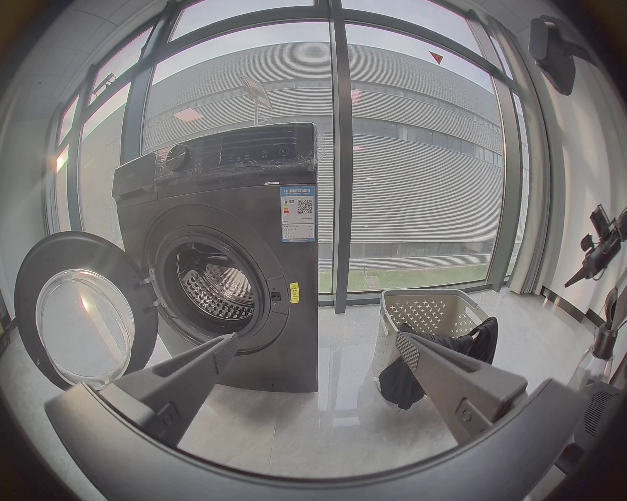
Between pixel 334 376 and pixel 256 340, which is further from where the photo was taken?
pixel 334 376

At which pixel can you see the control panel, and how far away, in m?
[255,153], 0.285 m

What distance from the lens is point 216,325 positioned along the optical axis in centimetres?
48.1

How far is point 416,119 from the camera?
0.768 meters

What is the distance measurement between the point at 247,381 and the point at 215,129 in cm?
131.9

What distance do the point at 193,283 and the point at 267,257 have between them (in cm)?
36.3

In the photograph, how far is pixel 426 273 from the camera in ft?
3.722

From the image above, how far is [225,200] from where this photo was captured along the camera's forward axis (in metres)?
0.318

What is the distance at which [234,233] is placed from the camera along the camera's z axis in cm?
34.8

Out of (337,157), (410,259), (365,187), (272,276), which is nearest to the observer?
(272,276)

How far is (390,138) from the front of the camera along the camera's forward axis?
0.827 metres

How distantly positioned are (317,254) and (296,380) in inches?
18.70

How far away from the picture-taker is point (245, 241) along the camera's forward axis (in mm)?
353

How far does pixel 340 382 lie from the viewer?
0.586 m

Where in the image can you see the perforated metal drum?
[218, 286]

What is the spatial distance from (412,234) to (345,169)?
0.638 metres

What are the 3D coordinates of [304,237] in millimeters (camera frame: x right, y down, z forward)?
(-17, -26, 345)

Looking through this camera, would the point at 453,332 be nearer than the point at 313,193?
No

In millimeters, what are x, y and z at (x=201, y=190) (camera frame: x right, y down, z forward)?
(-235, -128, 307)
